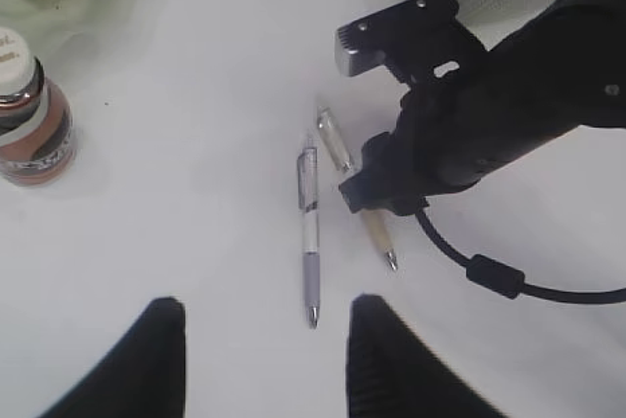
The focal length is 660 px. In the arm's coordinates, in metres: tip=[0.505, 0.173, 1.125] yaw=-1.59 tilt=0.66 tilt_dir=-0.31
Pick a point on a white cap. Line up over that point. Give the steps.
White cap: pixel (0, 61)
Where the gripper would land: (146, 344)
Gap right in the image ≈ -0.088 m
Gap up in the image ≈ 0.134 m
Image right, in the arm's axes = (cos(yaw), sin(yaw)) = (cos(-1.59), sin(-1.59)) = (-0.019, -1.000)
Image up, in the arm's axes = (-sin(yaw), cos(yaw)) = (1.000, -0.019)
Move = gap right × image right + gap up × image up = -0.088 × (-0.019, -1.000) + 0.134 × (1.000, -0.019) = (0.136, 0.085) m
Goal = tip + move = (0.505, 0.173) + (0.136, 0.085) = (0.641, 0.258) m
Length of the move = √(0.136² + 0.085²) = 0.160 m
Already lined up (within 0.02 m)? 0.160 ≥ 0.02, so no
